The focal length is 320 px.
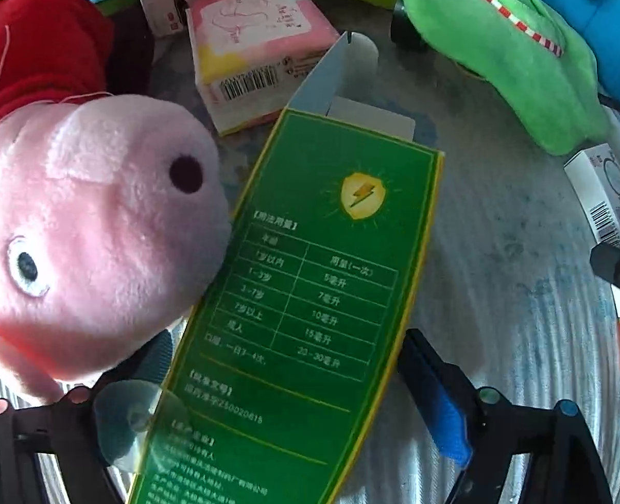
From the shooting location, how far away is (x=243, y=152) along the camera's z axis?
14.6 cm

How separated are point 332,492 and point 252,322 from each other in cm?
5.6

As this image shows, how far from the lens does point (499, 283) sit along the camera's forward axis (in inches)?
4.47

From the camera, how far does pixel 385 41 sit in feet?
0.523

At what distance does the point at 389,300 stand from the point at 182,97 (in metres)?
0.165

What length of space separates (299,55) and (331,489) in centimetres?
15.8

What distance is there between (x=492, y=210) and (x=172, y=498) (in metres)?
0.163

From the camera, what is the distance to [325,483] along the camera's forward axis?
71 mm

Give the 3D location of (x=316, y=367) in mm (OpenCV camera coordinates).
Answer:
(2, 31, 81)

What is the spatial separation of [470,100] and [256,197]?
13.2 centimetres

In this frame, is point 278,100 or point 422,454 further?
point 278,100

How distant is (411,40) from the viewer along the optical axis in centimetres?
14.6

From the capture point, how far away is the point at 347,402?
0.255 feet

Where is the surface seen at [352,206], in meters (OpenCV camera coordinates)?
(0.013, -0.013, 0.092)

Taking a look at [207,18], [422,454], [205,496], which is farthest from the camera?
[207,18]

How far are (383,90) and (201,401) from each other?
16.0 centimetres

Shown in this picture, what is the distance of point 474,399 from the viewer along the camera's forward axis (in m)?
0.070

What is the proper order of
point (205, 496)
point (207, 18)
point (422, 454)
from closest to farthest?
1. point (205, 496)
2. point (422, 454)
3. point (207, 18)

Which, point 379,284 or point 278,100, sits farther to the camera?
point 278,100

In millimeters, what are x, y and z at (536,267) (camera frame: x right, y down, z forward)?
(100, 8, 113)

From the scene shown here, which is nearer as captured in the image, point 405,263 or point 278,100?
point 405,263

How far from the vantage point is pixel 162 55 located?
0.178 m

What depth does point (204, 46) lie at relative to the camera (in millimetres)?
120
